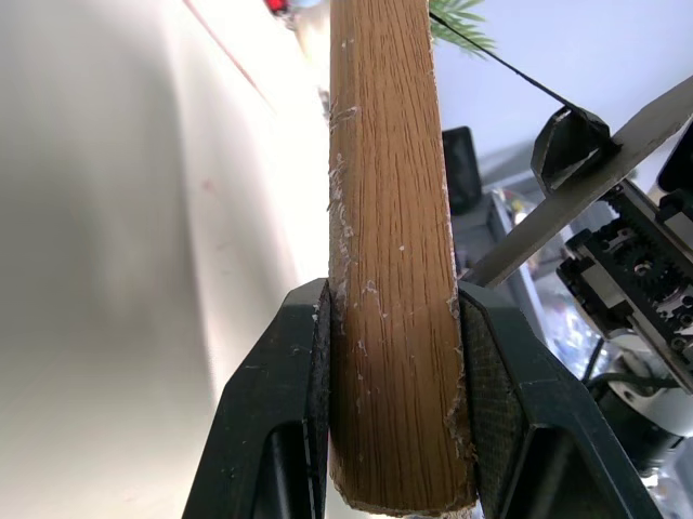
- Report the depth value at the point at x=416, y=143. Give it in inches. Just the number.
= 4
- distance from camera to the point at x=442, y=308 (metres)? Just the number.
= 0.09
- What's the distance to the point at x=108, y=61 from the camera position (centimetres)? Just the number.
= 17
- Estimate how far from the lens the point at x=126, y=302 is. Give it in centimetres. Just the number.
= 14
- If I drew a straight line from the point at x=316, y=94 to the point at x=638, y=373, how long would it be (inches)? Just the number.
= 23
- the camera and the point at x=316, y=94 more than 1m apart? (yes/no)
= no
